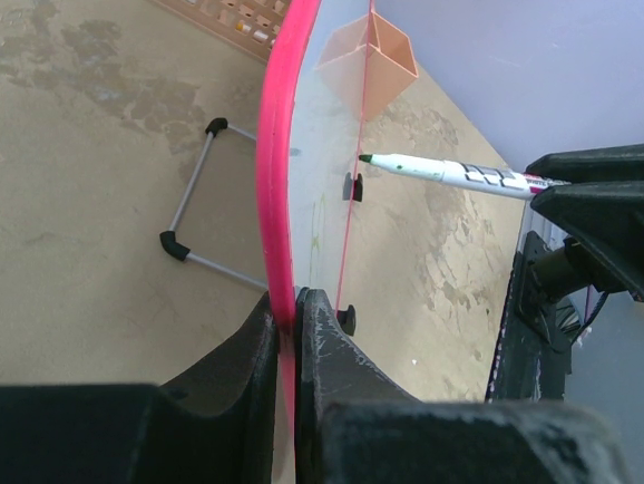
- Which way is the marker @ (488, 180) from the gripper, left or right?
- Pretty sure it's right.
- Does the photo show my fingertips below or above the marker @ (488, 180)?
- The fingertips appear below the marker @ (488, 180) in the photo.
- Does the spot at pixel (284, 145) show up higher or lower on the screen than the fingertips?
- The spot at pixel (284, 145) is higher in the frame.
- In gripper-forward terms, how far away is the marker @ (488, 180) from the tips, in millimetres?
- About 62 millimetres.
